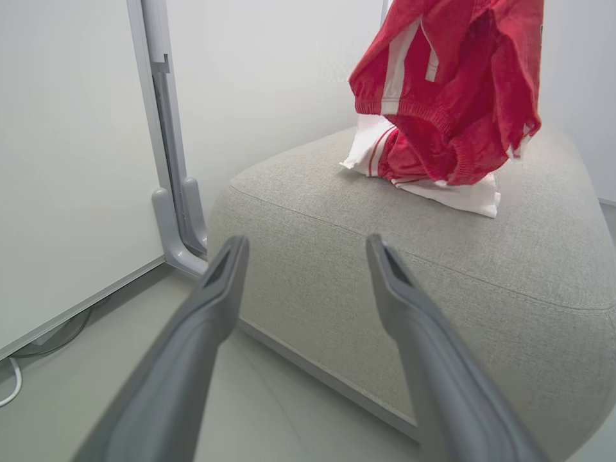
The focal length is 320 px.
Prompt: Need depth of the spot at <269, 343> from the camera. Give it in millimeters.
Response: 559

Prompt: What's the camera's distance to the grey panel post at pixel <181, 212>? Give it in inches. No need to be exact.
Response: 30

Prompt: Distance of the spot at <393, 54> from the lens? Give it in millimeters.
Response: 298

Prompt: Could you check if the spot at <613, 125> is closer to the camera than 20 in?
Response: No

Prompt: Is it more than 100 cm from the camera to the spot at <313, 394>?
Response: No

